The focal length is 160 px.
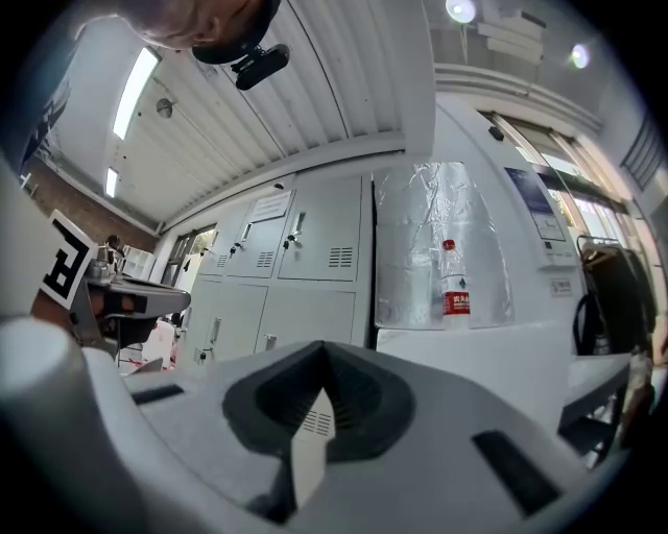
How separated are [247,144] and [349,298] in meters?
1.98

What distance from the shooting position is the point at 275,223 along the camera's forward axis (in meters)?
0.62

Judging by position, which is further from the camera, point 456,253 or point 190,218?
point 190,218

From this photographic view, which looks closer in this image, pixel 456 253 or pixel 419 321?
pixel 456 253

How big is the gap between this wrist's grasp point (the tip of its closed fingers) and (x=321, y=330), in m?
0.30

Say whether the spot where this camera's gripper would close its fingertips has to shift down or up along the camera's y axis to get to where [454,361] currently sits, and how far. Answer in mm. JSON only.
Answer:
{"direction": "down", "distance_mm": 123}

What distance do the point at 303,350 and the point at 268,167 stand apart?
204.0 cm

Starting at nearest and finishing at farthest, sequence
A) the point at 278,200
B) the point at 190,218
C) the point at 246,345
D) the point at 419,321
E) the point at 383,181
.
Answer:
1. the point at 419,321
2. the point at 246,345
3. the point at 383,181
4. the point at 278,200
5. the point at 190,218

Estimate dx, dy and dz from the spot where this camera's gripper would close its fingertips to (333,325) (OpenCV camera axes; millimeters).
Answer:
(24, 100, 275)

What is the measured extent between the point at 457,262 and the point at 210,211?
9.669 feet

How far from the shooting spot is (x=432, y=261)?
0.43 meters

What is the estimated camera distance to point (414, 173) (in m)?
0.56

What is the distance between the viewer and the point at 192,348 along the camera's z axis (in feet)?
1.77

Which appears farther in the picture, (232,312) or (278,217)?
(278,217)

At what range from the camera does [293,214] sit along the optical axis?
23.58 inches

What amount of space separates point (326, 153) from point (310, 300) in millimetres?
1465

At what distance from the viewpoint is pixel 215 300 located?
586 millimetres

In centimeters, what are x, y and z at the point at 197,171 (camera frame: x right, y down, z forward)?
(-186.2, -135.7, 168.7)

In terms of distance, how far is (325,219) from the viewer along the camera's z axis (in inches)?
20.77

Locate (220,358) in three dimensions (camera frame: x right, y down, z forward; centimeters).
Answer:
(-38.9, 34.2, 46.3)

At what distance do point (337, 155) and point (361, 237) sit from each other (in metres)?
1.30

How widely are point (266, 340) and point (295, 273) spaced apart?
0.22 metres

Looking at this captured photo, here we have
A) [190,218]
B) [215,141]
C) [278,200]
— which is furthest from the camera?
[190,218]

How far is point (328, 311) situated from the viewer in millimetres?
402

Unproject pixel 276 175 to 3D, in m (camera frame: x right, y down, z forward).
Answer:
(-0.572, -1.013, 1.592)

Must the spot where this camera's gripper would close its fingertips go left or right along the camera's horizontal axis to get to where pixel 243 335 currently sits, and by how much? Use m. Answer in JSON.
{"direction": "left", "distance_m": 0.272}

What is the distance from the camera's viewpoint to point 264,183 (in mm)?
1686
